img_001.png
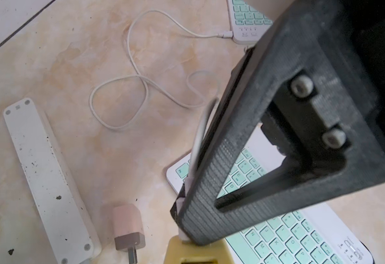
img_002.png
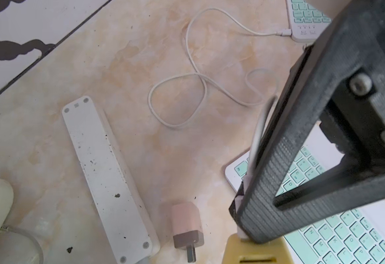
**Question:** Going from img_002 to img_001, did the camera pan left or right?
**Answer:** Right

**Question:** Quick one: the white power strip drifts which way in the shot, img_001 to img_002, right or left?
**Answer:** Right

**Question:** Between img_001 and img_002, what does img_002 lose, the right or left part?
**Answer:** Right

